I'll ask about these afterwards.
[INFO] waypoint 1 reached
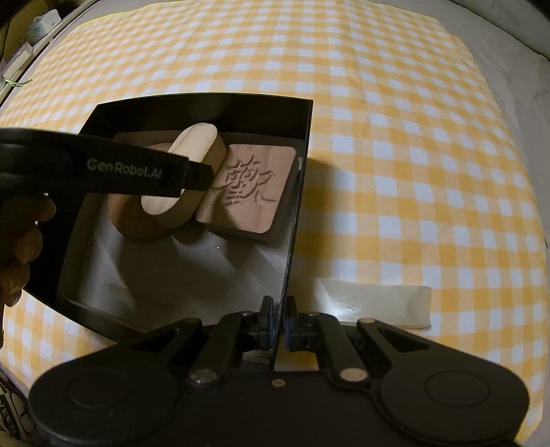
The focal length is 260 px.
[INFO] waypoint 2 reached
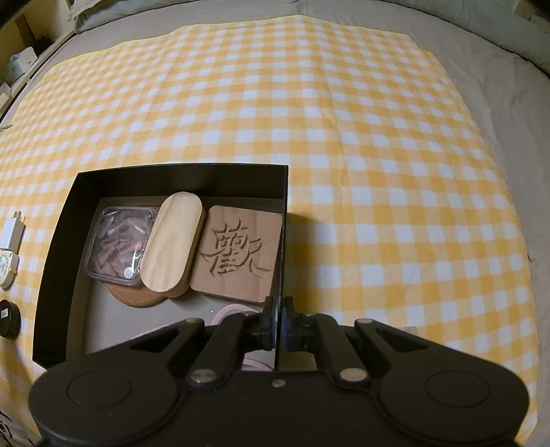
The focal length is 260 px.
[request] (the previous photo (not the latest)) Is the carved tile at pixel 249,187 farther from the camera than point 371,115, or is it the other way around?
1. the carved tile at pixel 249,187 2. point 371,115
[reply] 2.
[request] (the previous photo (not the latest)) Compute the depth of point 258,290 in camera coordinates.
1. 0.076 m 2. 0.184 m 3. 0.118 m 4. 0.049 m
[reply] 2.
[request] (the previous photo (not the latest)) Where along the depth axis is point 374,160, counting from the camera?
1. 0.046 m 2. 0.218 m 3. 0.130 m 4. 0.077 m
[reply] 2.
